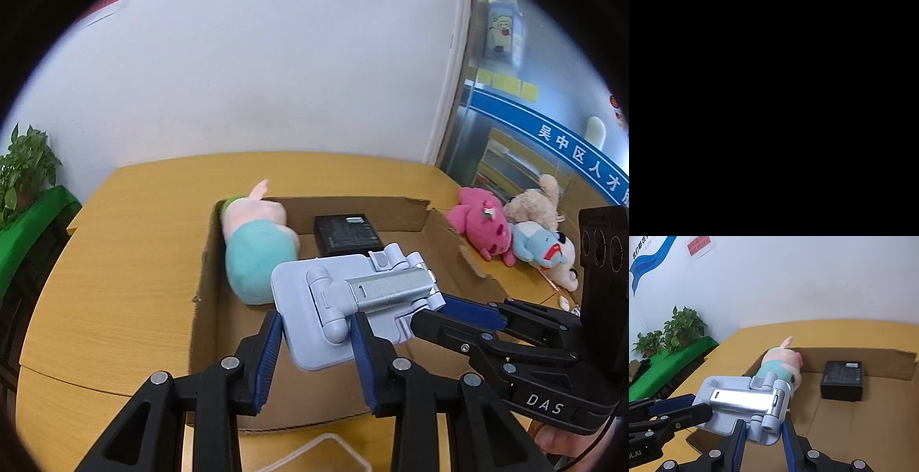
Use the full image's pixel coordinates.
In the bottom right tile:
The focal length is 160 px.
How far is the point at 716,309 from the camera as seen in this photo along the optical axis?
3.537 ft

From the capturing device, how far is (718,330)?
3.875 ft

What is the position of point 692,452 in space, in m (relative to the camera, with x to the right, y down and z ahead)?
(-0.200, 0.233, 0.285)

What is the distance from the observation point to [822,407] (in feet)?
1.048

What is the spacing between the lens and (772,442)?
10.7 centimetres

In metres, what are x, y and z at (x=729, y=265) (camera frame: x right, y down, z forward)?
(-0.265, -0.576, 0.851)

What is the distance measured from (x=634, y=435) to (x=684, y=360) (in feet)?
3.671

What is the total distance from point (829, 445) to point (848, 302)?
0.717 meters

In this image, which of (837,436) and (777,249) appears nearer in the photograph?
(837,436)

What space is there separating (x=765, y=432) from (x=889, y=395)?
0.333 m

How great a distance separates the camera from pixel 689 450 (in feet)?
0.961

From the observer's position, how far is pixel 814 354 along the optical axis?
1.356 feet

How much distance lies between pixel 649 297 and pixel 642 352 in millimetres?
768

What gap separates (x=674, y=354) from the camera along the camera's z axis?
113.0 centimetres

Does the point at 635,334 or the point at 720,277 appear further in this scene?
the point at 635,334

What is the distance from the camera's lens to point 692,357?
109.0cm

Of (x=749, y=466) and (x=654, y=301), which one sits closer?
(x=749, y=466)
